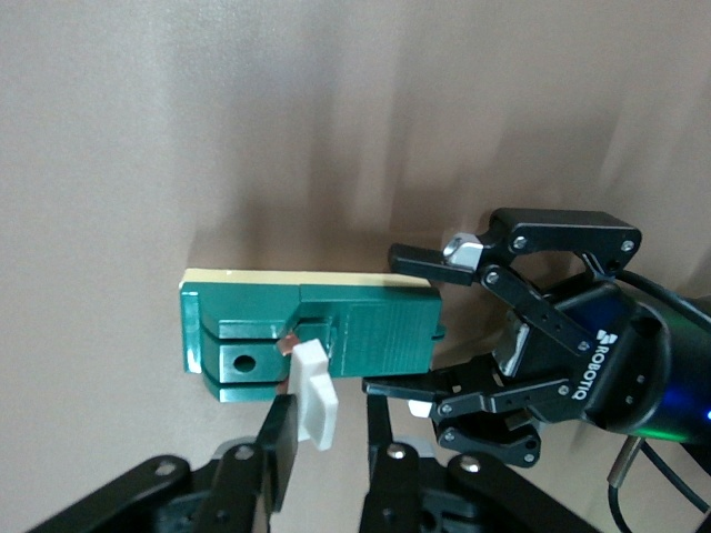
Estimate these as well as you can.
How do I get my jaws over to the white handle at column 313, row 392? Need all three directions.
Left by 0.005 metres / up by 0.017 metres / back by 0.010 metres
